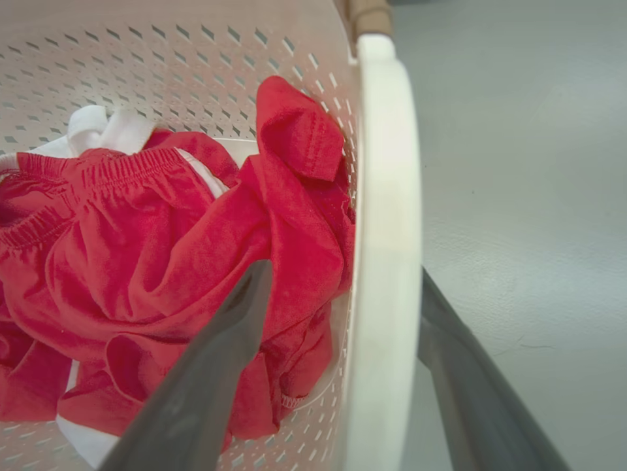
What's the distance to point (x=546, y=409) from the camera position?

15.7 centimeters

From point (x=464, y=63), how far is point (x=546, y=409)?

21.0 centimeters

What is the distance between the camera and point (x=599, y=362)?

15.2 centimeters

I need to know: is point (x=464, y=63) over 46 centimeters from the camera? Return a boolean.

false

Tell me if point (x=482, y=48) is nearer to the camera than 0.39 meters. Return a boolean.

true

